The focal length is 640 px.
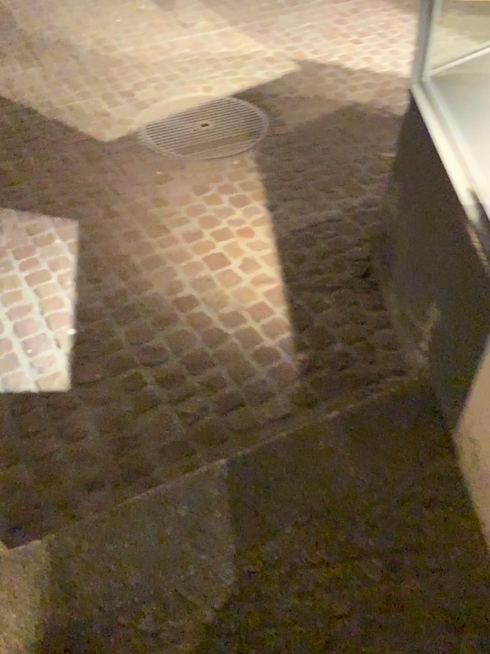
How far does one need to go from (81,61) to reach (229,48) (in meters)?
0.97

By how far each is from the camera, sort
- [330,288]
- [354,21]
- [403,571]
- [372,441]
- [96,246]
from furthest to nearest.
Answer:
[354,21]
[96,246]
[330,288]
[372,441]
[403,571]

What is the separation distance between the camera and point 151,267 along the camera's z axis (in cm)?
263

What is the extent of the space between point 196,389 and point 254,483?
0.48m

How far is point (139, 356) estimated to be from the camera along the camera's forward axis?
229cm

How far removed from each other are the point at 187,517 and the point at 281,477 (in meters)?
0.28

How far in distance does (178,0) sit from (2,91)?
179cm

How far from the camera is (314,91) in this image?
3768 mm

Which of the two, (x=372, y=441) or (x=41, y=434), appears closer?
(x=372, y=441)

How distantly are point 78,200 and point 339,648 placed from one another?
2186mm

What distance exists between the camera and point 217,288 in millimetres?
2533

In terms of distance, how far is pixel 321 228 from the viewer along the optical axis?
2.81 m

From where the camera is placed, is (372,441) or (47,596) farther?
(372,441)

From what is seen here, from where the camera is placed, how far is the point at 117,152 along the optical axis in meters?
3.25

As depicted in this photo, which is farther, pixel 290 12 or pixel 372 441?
pixel 290 12

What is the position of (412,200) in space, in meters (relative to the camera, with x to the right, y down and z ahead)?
(0.57, -0.43, 2.16)

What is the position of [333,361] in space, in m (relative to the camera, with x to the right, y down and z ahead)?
(0.31, 0.12, 2.26)

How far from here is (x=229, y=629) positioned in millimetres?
1552

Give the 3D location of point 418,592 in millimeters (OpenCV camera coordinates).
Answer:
(419, 642, 1581)

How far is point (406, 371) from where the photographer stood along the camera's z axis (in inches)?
87.1

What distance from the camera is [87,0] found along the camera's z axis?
4.71 meters

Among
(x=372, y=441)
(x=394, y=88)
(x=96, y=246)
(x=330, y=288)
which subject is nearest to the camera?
(x=372, y=441)

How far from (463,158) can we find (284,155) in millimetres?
1624
